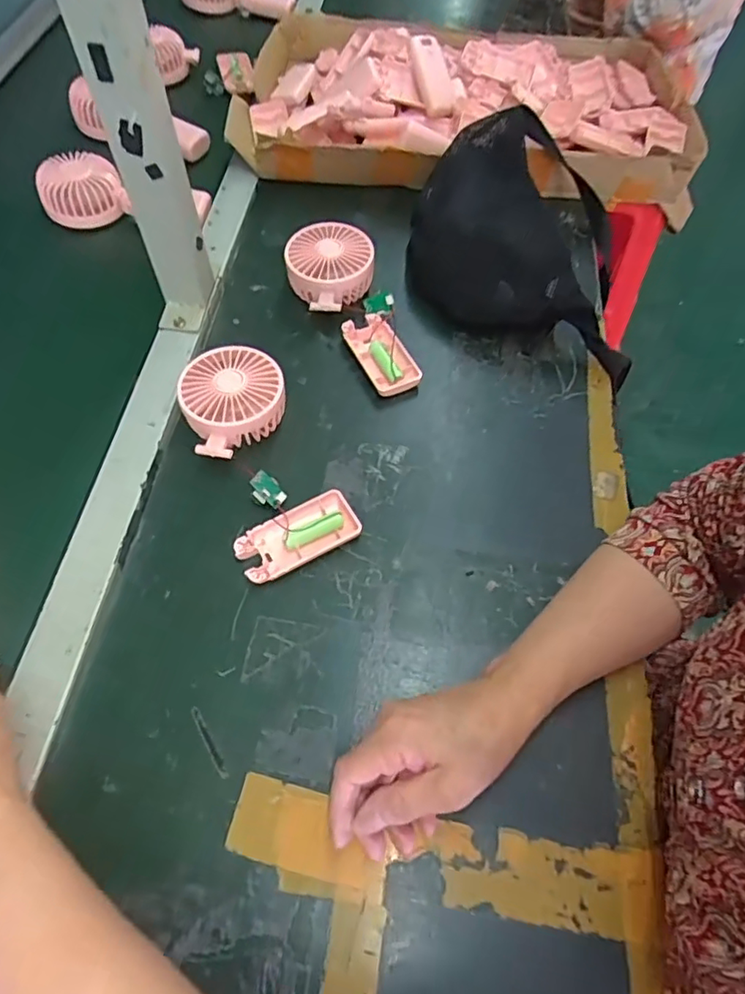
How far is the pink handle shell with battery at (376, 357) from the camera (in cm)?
53.5
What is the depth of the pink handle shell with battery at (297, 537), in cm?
43.8
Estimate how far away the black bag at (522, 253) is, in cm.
57.0
